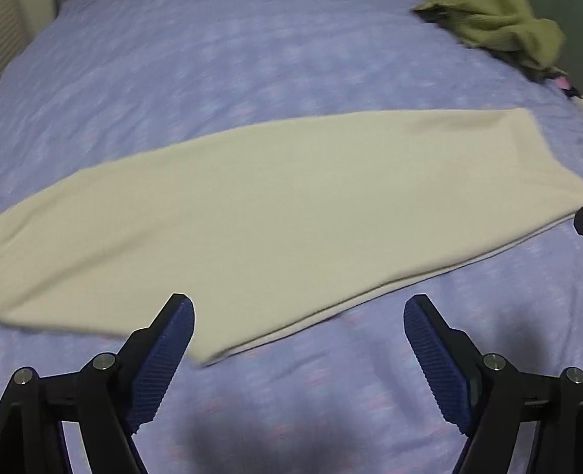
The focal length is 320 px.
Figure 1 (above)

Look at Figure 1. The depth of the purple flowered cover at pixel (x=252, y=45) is 52.5 cm.
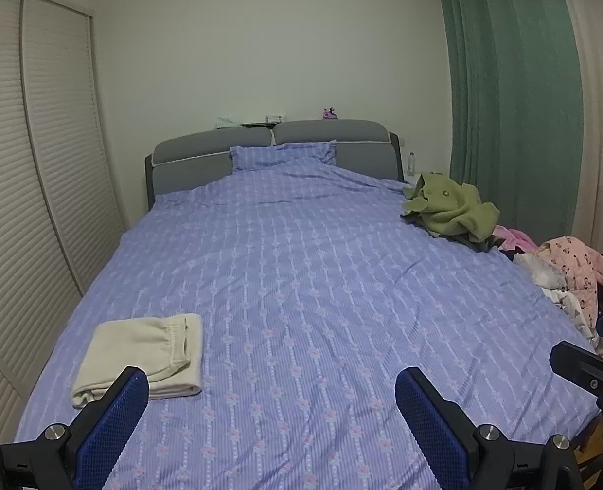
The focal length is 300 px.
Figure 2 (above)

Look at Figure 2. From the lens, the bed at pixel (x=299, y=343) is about 69.4 cm away.
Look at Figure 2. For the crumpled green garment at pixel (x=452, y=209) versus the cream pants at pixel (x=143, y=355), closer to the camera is the cream pants.
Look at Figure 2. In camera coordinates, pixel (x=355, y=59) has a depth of 204.5 cm.
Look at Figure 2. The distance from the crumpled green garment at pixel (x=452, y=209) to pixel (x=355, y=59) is 158.0 cm.
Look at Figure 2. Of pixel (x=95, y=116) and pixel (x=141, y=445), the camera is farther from pixel (x=95, y=116).
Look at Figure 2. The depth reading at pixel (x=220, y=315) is 77.8 cm.
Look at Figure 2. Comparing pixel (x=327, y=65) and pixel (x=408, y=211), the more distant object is pixel (x=327, y=65).
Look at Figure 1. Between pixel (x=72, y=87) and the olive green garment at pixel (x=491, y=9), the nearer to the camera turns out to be pixel (x=72, y=87).
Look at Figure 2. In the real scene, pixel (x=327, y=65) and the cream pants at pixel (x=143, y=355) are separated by 229.4 cm, point to point.
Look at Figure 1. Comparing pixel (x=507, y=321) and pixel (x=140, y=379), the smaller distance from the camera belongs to pixel (x=140, y=379).
